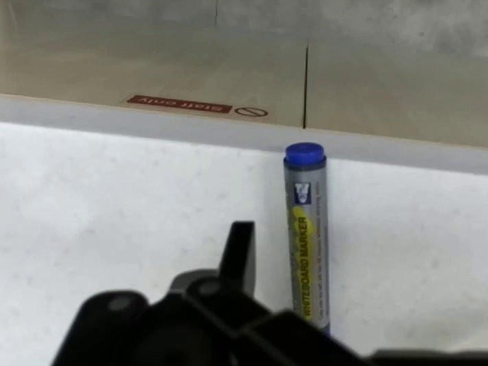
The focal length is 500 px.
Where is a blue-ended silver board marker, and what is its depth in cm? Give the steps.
Position in the image: (303, 155)
Opposite edges: (289, 238), (327, 237)
Apparent size = √((327 − 289)² + (238 − 237)²) = 38 px
Real size ≈ 1.7 cm
Depth = focal length × real size / apparent size = 500 × 1.7 / 38 = 22.4 cm
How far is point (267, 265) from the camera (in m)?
0.248
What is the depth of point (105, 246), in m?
0.245
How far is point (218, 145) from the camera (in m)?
0.227
